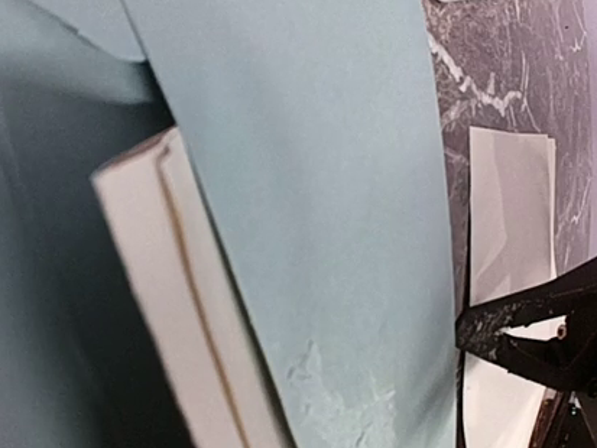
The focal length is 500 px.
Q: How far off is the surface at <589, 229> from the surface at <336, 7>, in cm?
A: 56.9 cm
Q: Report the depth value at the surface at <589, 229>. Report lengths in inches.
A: The camera is 21.3 in from the surface at <589, 229>.
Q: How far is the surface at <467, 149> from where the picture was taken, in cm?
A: I'd say 15.8 cm.
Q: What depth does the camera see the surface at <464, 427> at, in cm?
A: It's 17.5 cm away.
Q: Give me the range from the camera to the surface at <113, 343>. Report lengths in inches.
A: I'd estimate 2.4 in.
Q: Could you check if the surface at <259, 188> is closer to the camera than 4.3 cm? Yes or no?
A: no
